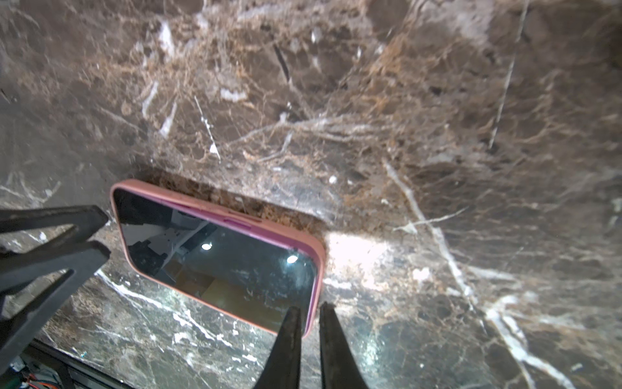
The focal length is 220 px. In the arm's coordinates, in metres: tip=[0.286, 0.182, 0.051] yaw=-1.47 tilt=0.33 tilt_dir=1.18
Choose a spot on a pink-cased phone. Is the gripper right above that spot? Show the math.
Pink-cased phone: pixel (288, 238)
Where the gripper would land: (324, 272)
Gap right in the image: about -0.021 m
Gap up in the image: about 0.016 m
Image right, in the arm's axes = (cos(yaw), sin(yaw)) = (cos(-1.47), sin(-1.47)) = (0.101, -0.995)
Image up, in the arm's axes = (-sin(yaw), cos(yaw)) = (0.995, 0.101)
Move = gap right * image right + gap up * image up = -0.021 * (0.101, -0.995) + 0.016 * (0.995, 0.101) = (0.014, 0.023) m
Goal = tip + move = (0.286, 0.182) + (0.014, 0.023) = (0.300, 0.205) m
Length of the move = sqrt(0.014^2 + 0.023^2) = 0.027 m
Lined up (within 0.02 m)? 0.027 >= 0.02, so no
